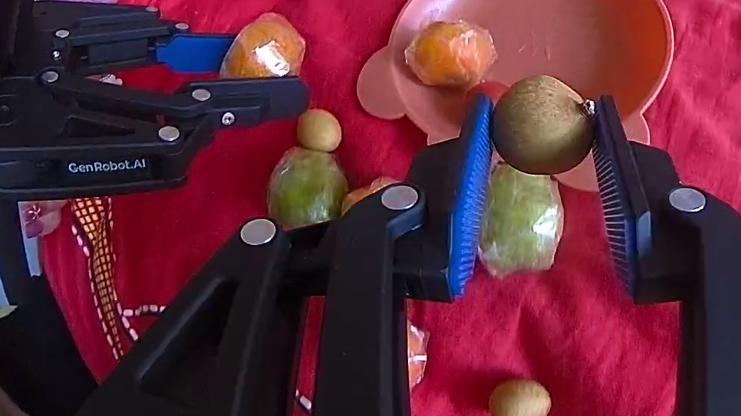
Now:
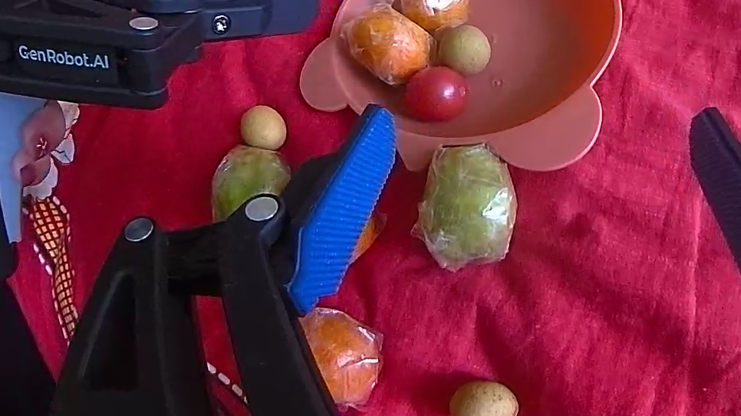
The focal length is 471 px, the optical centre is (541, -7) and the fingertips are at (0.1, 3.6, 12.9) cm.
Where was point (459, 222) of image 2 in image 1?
[511, 234]
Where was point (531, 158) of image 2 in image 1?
[580, 178]
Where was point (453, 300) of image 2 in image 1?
[499, 304]
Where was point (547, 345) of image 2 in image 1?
[583, 349]
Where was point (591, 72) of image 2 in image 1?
[643, 98]
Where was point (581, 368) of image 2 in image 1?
[612, 372]
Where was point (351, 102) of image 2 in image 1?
[408, 111]
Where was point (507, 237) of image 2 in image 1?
[553, 249]
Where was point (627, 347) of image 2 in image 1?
[655, 355]
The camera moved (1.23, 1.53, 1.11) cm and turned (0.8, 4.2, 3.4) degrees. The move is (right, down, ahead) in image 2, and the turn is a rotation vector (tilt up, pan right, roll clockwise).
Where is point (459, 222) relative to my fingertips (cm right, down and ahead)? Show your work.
In image 1: (511, 234)
Lens distortion: too large to triangulate
Depth ≈ 15.7 cm
Right of the camera ≈ -3.0 cm
Down from the camera ≈ 8.4 cm
From the fingertips = (right, down, depth) − fingertips = (-3.0, 8.4, 15.7) − (0.1, 3.6, 12.9) = (-3.1, 4.8, 2.8) cm
Between the fingers? no
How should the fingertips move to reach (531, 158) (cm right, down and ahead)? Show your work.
In image 1: (580, 178)
Lens distortion: too large to triangulate
Depth ≈ 17.8 cm
Right of the camera ≈ -0.4 cm
Down from the camera ≈ 6.5 cm
From the fingertips = (right, down, depth) − fingertips = (-0.4, 6.5, 17.8) − (0.1, 3.6, 12.9) = (-0.5, 2.9, 4.9) cm
Between the fingers? no
